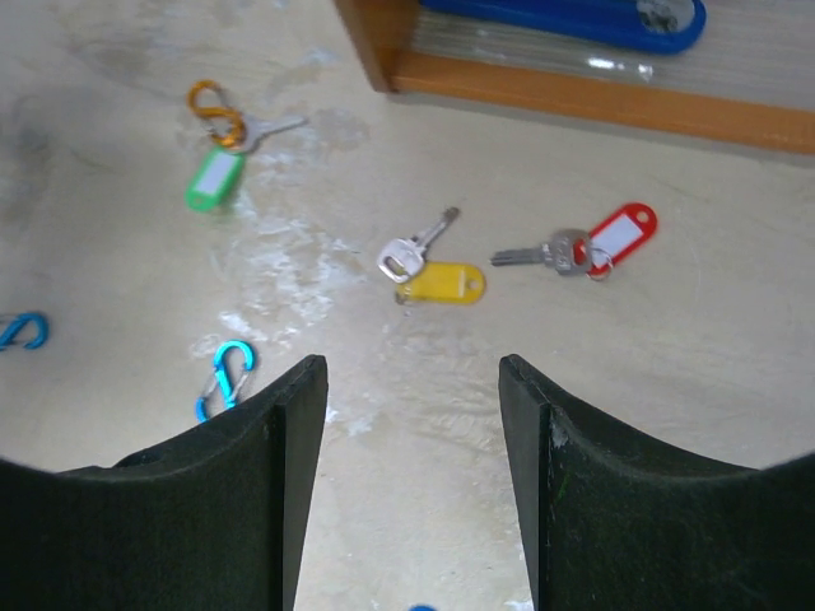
Input: If a spotlight crossed the photo starting at the left edge, would it light the orange clip at (224, 111) after or before lighting the centre?
Output: before
Input: Once the picture is given a quarter turn to the left, is the orange clip at (224, 111) positioned lower or higher than the yellow-tagged key at (448, 283)?
Output: lower
Input: Which horizontal direction in the image must a gripper holding the yellow-tagged key at (448, 283) go to deliver it to the blue clip at (222, 381), right or left?
Output: left
